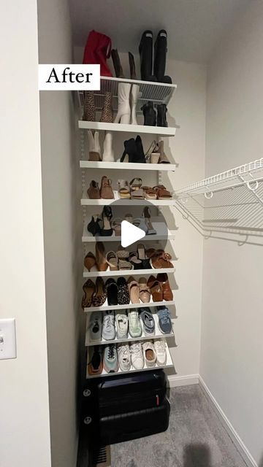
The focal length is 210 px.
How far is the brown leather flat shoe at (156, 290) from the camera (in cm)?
139.0
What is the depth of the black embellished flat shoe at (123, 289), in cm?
132.8
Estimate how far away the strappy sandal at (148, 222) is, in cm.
141.6
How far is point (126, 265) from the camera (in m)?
1.28
